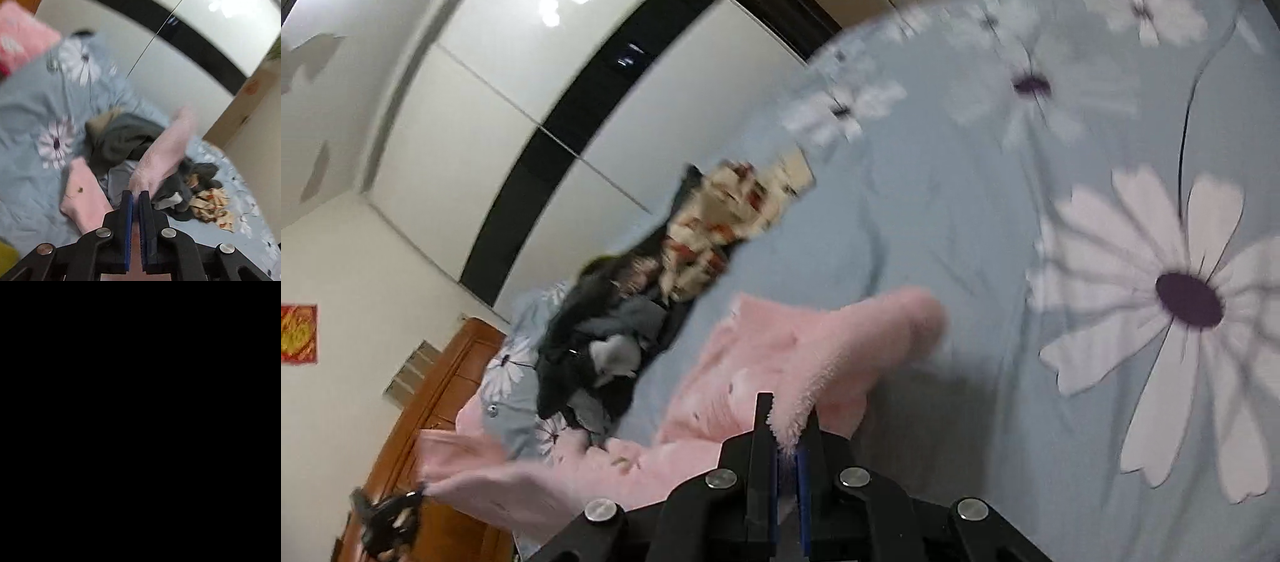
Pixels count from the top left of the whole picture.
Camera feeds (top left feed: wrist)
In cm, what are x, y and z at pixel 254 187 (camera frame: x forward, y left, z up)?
(222.8, -160.1, -64.1)

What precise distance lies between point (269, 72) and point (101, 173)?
3.588m

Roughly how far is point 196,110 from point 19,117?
5.671ft

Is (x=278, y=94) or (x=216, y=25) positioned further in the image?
(x=278, y=94)

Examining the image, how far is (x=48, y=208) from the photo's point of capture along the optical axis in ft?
1.177

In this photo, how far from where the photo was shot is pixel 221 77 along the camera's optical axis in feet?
5.543

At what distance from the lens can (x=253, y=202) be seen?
1.136 metres

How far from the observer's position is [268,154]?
7.356 ft

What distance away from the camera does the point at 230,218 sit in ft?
2.429

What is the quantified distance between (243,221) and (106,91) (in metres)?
0.939

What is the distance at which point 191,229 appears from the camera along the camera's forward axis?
581mm

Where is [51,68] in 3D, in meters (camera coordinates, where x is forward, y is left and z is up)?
(0.429, 0.232, 0.189)

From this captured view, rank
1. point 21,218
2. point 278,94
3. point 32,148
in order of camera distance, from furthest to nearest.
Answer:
point 278,94
point 32,148
point 21,218

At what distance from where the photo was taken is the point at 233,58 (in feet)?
5.208

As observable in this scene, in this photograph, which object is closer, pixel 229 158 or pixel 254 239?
pixel 254 239

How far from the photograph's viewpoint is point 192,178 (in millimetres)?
667

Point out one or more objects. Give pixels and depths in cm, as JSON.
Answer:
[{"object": "bed", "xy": [13, 119], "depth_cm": 37.6}]

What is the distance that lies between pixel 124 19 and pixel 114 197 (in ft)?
4.842
